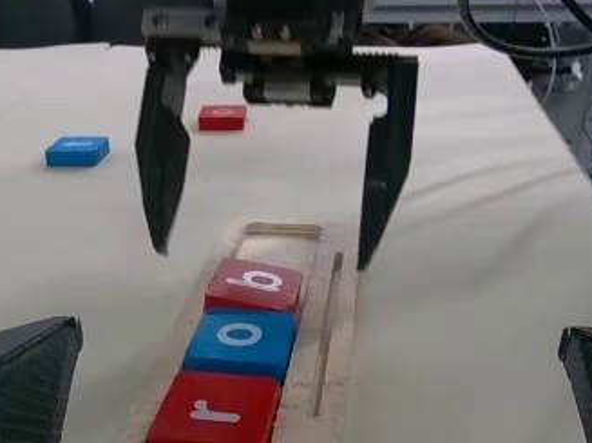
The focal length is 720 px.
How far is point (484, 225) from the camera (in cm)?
31.8
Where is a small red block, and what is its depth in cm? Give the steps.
Pixel: (212, 424)
Endpoints: (158, 415), (273, 428)
Apparent size = √((273 - 158)² + (428 - 415)²) = 116 px
Actual size ≈ 3.0 cm
Depth = focal length · actual size / apparent size = 720 · 3.0 / 116 = 18.6 cm
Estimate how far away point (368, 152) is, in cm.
25.1
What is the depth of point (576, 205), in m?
0.345
